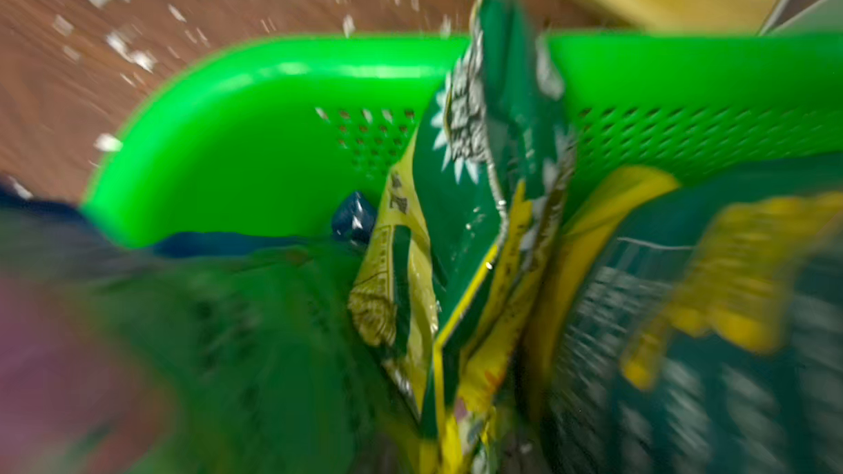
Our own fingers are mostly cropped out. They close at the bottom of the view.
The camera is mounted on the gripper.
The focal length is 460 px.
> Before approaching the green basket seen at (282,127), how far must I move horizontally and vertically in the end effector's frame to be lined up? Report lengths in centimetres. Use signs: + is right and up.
-5.6, 3.7
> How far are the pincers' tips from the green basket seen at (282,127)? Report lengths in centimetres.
10.9
